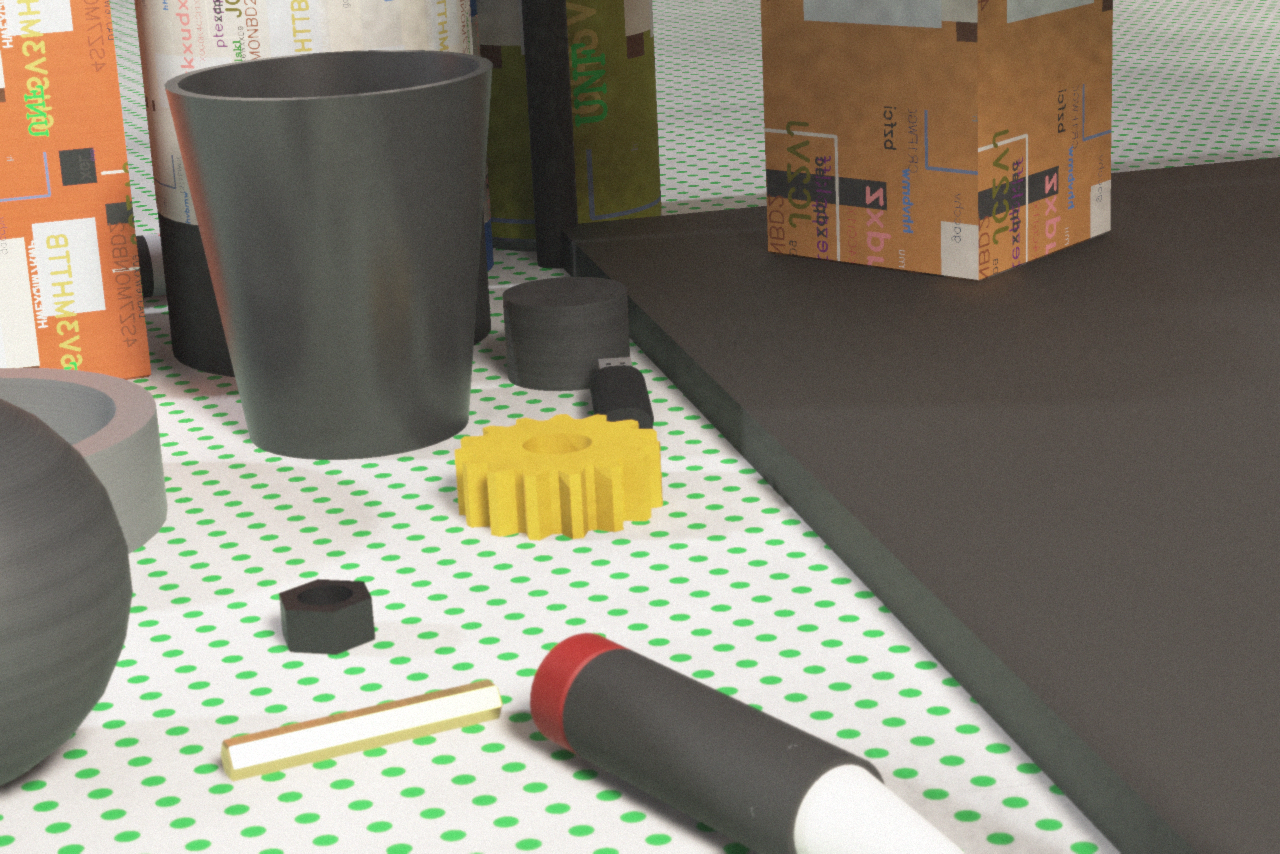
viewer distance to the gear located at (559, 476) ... 0.481 metres.
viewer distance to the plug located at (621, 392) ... 0.547 metres.
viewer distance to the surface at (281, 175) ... 0.513 metres.
